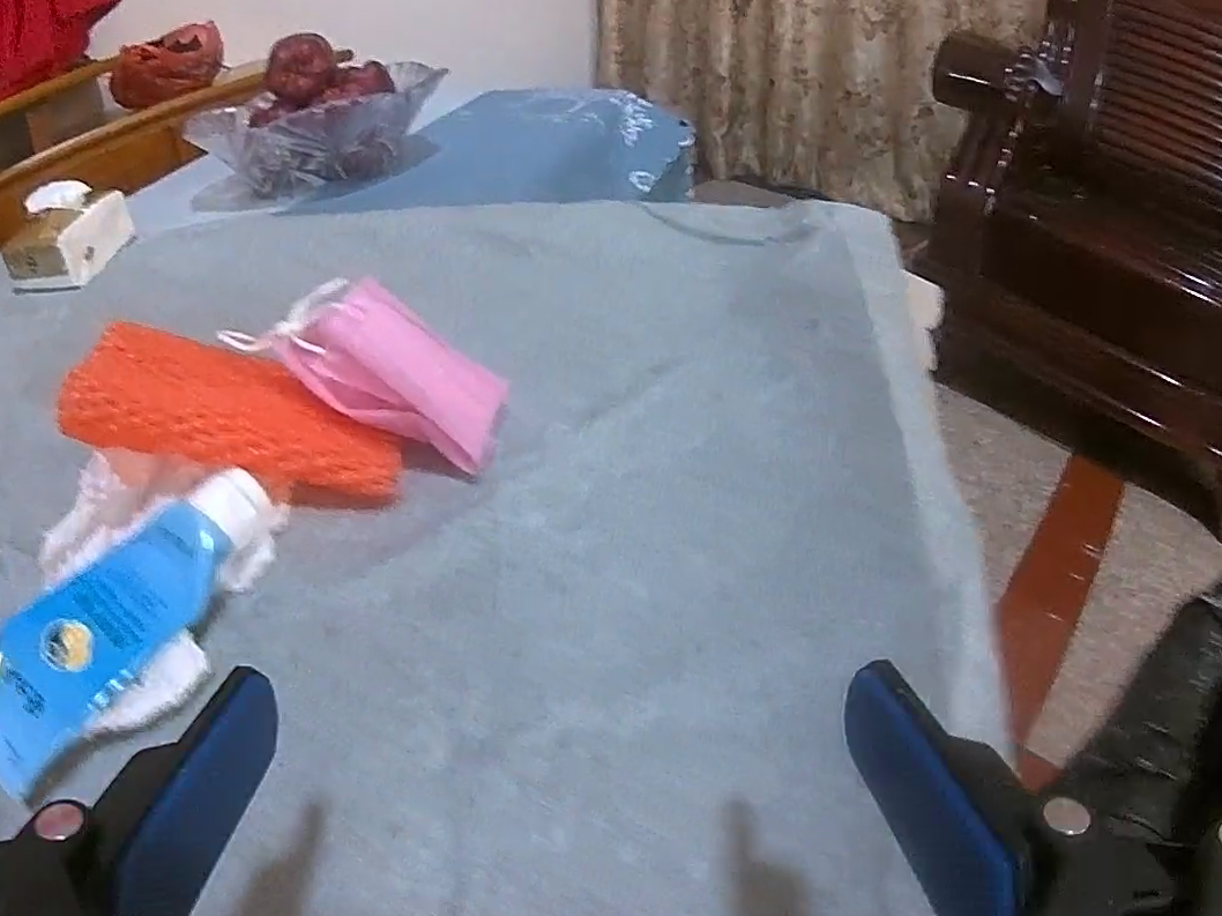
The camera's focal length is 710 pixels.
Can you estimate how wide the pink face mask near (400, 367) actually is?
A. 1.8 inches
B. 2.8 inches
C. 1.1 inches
A.
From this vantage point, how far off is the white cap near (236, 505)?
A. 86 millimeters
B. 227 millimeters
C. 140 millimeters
B.
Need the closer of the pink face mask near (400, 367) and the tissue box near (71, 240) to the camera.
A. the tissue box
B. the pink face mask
B.
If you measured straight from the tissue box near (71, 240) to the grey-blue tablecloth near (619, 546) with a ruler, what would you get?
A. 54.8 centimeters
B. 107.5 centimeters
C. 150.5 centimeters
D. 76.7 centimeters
A.
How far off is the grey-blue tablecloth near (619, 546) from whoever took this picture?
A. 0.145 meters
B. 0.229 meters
B.
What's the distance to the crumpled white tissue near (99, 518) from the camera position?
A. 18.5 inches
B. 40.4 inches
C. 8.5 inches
C.
